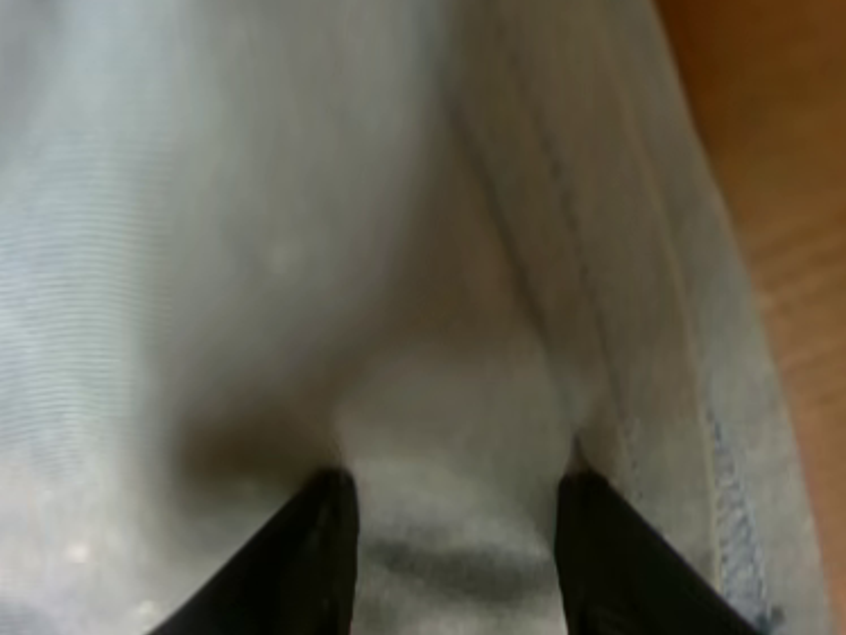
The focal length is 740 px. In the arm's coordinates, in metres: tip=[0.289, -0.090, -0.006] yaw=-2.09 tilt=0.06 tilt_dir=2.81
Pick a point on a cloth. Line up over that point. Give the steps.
Cloth: at (231, 209)
Spot straight below the gripper: (453, 510)
Offset right in the picture ≈ -0.024 m
Offset up in the picture ≈ 0.042 m
Picture right, in the arm's axes = (cos(yaw), sin(yaw)) = (cos(-2.09), sin(-2.09)) = (-0.496, -0.868)
Picture up, in the arm's axes = (-sin(yaw), cos(yaw)) = (0.868, -0.496)
Move = offset right × picture right + offset up × picture up = -0.024 × (-0.496, -0.868) + 0.042 × (0.868, -0.496) = (0.048, 0.000) m
New position = tip + move = (0.289, -0.090) + (0.048, 0.000) = (0.337, -0.090) m
Distance to move = √(0.048² + 0.000²) = 0.048 m
Lined up to begin with (within 0.02 m)? 0.048 ≥ 0.02, so no
